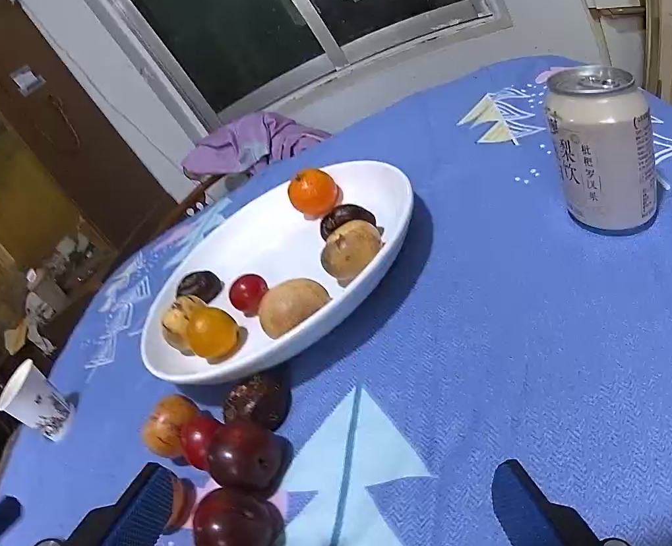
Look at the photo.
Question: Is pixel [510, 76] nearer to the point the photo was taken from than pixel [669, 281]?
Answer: No.

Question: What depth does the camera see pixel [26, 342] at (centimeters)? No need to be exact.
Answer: Pixel [26, 342] is at a depth of 127 centimeters.

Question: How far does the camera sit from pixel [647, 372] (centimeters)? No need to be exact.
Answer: In this image, the depth of pixel [647, 372] is roughly 14 centimeters.

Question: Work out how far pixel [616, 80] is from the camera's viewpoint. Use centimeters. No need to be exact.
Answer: The image puts pixel [616, 80] at a depth of 17 centimeters.

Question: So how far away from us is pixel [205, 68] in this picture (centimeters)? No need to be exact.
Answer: Along the camera's viewing axis, pixel [205, 68] is 138 centimeters out.

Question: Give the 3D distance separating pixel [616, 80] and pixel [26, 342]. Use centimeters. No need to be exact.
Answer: distance from pixel [616, 80] to pixel [26, 342] is roughly 181 centimeters

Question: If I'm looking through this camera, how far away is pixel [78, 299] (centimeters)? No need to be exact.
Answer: From the lens, pixel [78, 299] is about 113 centimeters away.

